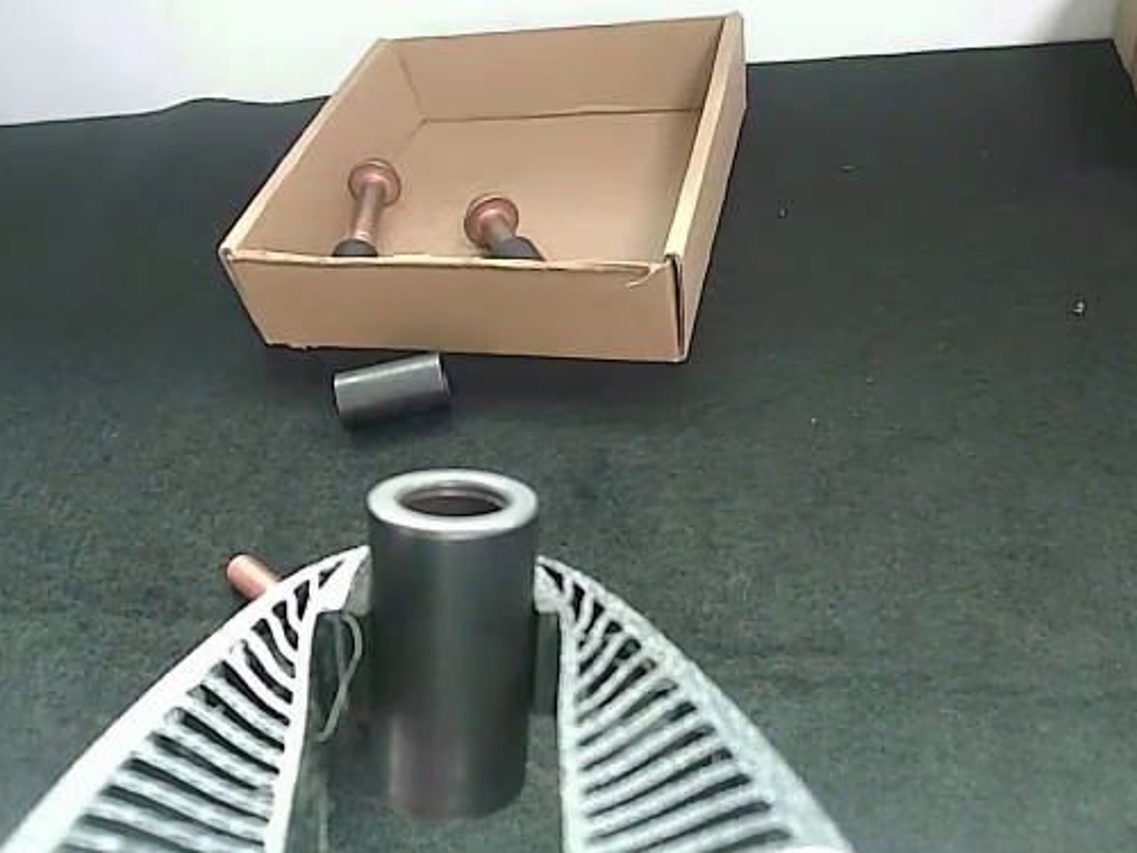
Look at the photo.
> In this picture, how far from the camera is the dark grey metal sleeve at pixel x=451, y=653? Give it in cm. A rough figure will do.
Depth: 12 centimeters.
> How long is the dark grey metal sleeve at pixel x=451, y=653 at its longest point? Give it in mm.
Probably 40 millimeters.
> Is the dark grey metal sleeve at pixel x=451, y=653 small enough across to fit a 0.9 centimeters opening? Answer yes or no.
No.
